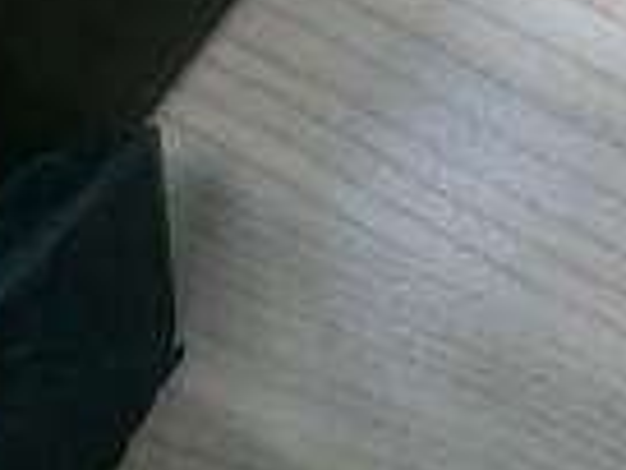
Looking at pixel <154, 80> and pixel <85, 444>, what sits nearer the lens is pixel <85, 444>.
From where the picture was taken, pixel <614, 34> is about 4.4 inches away.
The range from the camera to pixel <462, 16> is 4.6 inches.
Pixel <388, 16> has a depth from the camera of 4.6 inches.
